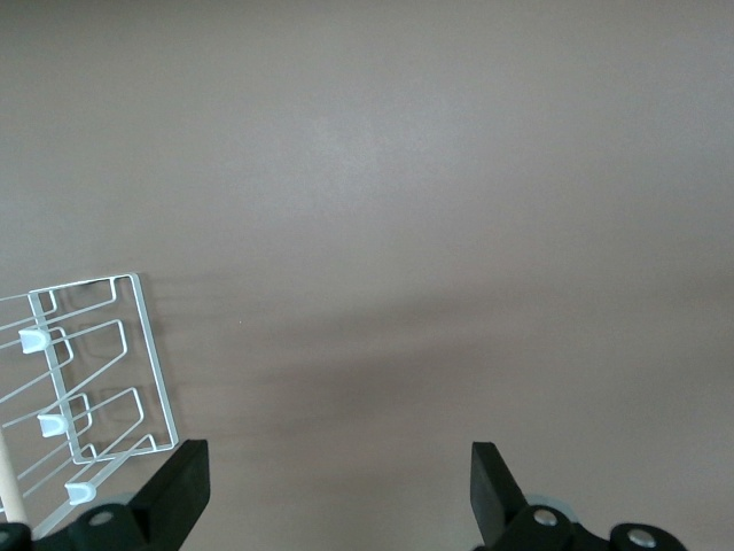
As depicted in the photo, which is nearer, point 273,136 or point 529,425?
point 273,136

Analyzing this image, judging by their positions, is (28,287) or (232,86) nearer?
(232,86)

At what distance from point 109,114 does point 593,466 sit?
0.725m

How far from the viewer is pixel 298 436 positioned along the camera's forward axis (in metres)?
0.558

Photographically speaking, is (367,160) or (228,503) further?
(228,503)

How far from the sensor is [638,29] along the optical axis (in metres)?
0.487

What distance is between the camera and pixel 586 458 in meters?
0.555

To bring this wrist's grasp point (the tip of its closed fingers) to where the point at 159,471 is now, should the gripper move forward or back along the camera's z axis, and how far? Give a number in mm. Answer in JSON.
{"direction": "back", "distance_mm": 38}

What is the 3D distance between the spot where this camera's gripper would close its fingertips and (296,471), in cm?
44.7

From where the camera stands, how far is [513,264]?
52.4cm

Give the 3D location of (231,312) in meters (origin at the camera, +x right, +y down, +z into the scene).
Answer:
(-0.169, 0.039, 0.539)

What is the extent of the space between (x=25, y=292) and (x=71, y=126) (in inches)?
8.24

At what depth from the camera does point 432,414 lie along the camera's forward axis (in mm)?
551

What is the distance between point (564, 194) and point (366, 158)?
23.3 centimetres

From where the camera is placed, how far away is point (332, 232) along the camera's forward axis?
0.524 meters

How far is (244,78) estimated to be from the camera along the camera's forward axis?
19.76 inches

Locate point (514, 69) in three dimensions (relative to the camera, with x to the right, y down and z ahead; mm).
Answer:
(161, -236, 495)

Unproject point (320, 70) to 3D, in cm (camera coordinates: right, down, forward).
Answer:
(-5.7, -23.7, 49.9)

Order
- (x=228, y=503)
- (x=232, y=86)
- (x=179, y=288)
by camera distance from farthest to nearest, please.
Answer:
(x=228, y=503) > (x=179, y=288) > (x=232, y=86)

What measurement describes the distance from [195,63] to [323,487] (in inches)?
21.00

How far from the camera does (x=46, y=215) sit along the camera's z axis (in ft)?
1.731

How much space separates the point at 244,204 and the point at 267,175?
44mm

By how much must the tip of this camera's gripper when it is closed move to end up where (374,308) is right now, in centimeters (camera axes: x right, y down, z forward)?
(1.5, -2.9, 37.0)

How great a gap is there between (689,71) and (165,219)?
0.621 m

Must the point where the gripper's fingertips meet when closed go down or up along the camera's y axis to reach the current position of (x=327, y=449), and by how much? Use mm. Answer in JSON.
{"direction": "down", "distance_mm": 151}

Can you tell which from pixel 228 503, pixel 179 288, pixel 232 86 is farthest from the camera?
pixel 228 503

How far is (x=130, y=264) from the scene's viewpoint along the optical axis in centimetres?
53.4
